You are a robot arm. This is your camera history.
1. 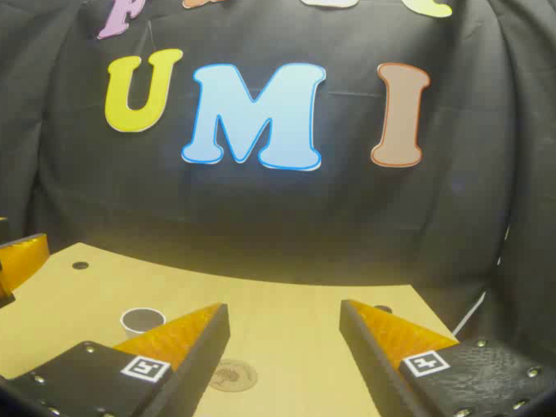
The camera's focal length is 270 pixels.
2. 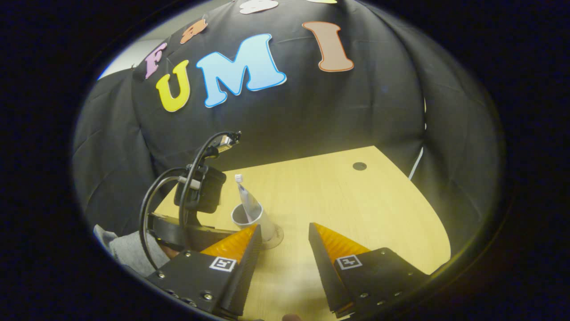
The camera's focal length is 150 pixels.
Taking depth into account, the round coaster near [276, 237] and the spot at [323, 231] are 251mm apart.
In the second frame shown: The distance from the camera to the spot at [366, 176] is 440mm.
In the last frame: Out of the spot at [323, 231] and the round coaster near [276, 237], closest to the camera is the spot at [323, 231].
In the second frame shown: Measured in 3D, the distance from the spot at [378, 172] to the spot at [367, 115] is 265mm.
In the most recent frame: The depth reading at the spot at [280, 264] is 254mm.
